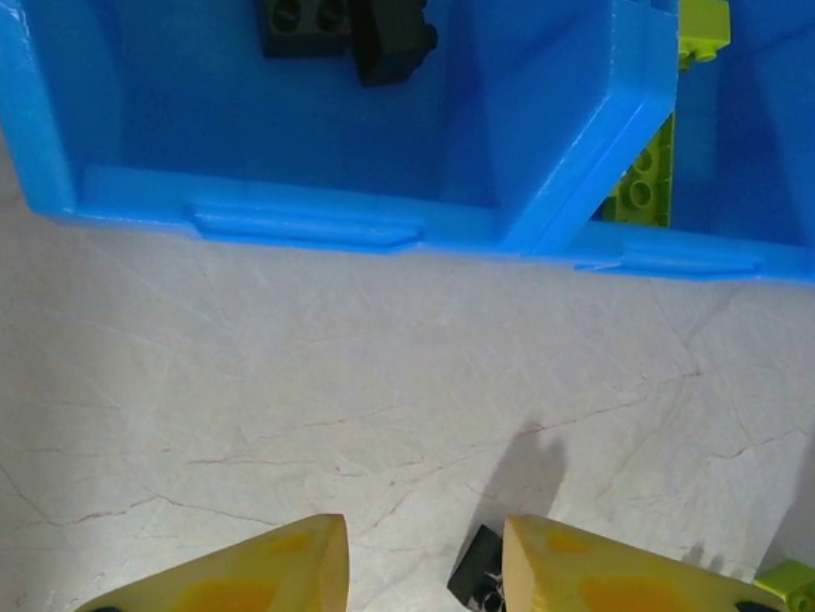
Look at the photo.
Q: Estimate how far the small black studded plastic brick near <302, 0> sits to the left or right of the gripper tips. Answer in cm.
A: Around 4.4 cm left.
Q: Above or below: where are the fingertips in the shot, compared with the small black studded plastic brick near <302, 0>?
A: The fingertips appear below the small black studded plastic brick near <302, 0> in the shot.
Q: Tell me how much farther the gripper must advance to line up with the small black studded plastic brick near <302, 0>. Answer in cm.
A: Looks like 17.3 cm.
